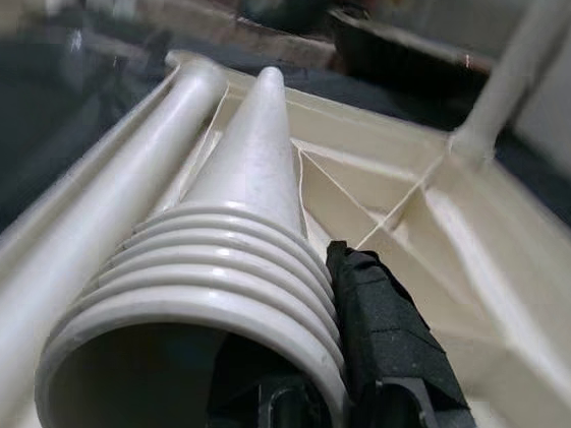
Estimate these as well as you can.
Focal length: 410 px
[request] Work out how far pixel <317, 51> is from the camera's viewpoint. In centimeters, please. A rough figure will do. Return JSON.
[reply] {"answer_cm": 100}
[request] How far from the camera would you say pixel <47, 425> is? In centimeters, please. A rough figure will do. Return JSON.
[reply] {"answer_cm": 6}
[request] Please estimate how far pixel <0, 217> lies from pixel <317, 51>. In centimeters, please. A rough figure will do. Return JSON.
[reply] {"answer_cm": 92}
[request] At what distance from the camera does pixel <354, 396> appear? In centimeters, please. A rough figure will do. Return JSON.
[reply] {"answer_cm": 6}
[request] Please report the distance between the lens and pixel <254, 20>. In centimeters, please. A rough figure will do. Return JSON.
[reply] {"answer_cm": 96}
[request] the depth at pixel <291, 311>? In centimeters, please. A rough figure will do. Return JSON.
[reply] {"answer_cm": 6}
